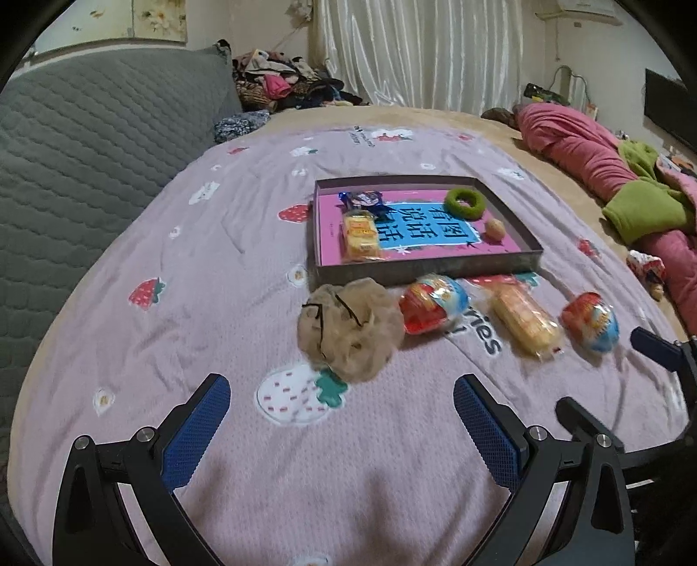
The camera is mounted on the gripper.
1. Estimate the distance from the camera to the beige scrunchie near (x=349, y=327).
approximately 215 millimetres
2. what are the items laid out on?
A bed with a strawberry-print sheet
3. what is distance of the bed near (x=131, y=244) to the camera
approximately 371 millimetres
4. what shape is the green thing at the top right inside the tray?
It's a round ring with a hole in the middle.
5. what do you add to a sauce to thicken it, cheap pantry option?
Cornstarch mixed with cold water
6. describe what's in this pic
Two gripper jaws face a bed holding a shallow box, a beige scrunchie and several wrapped snack-like items, with a curtain and a pile of clothes behind.
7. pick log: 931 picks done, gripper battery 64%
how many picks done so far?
931 picks are done.
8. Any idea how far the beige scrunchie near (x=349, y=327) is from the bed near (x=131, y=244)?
approximately 439 millimetres
